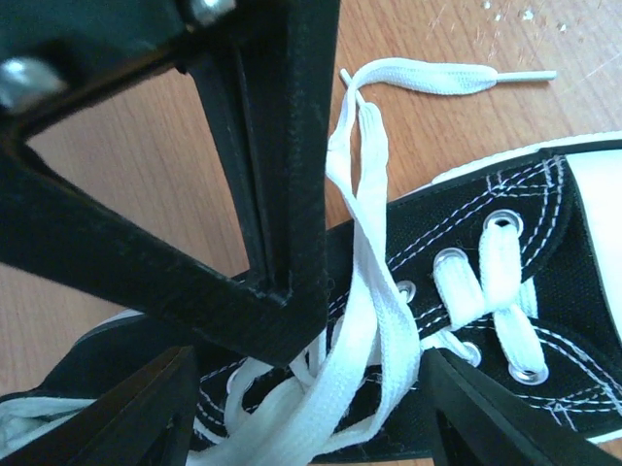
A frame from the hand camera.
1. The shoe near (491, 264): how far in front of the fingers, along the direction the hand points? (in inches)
0.6
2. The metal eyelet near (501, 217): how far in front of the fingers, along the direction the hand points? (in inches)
0.8
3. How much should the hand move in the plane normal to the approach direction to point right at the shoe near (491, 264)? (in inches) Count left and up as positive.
[-1.8, 0.9]
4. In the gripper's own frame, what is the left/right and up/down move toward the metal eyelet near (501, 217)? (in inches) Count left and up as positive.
[-2.0, 1.3]
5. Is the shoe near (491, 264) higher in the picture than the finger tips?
yes
